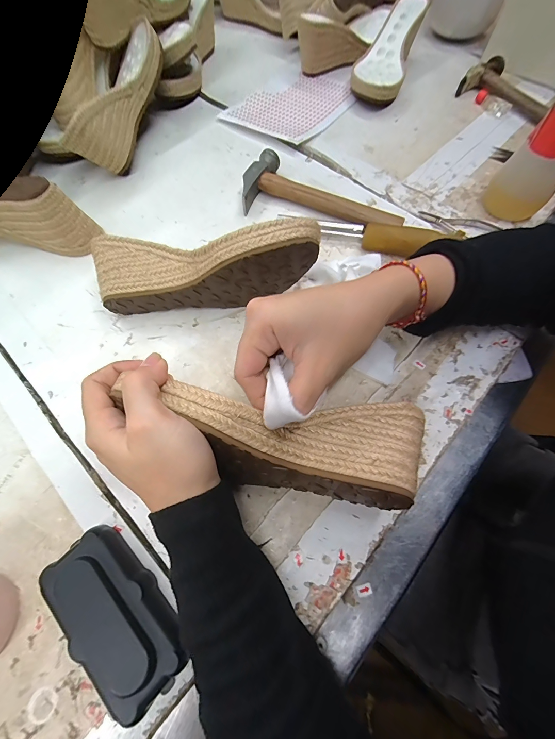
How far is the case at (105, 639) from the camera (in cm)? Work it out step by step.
Edge pixels: (70, 547), (168, 691)
Physical size ≈ 11.3 cm
Size in pixels = √((168 - 70)² + (691 - 547)²) = 174 px
Focal length ≈ 290 px
Depth = focal length × physical size / size in pixels = 290 × 11.3 / 174 = 18.8 cm
